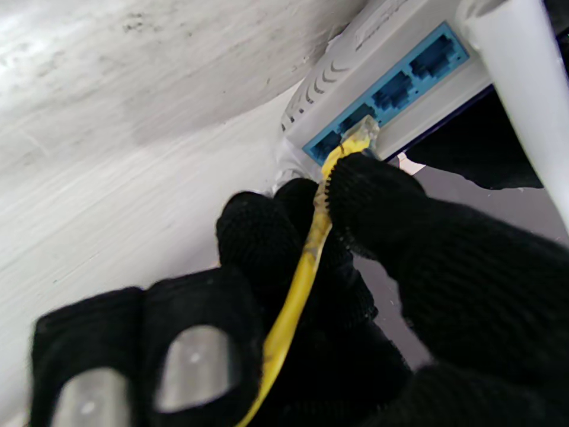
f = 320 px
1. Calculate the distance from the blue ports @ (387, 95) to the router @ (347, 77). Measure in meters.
Approximately 0.02 meters.
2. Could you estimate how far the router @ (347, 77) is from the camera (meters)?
Approximately 0.13 meters.
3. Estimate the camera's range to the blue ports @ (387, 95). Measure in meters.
Approximately 0.12 meters.
